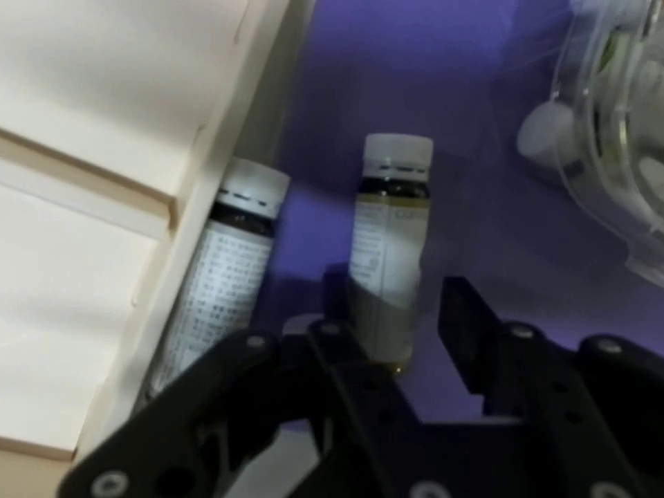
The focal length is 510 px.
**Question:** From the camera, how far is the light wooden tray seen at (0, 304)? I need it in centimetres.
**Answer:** 14.3 cm

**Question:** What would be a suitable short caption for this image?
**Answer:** Robot gripper above two small capped bottles

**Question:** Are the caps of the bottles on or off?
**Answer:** The white caps are on both bottles.

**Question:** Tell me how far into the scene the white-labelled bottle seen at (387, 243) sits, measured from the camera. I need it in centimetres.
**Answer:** 15.6 cm

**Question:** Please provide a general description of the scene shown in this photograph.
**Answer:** Two small dark bottles with white caps and pale labels rest on a purple surface, one of them alongside a pale, compartmented tray on the left. A clear plastic object is partly visible at the upper right. Black gripper fingers extend into the view from the bottom edge.

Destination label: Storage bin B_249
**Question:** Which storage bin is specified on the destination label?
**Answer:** The destination label specifies storage bin B_249.

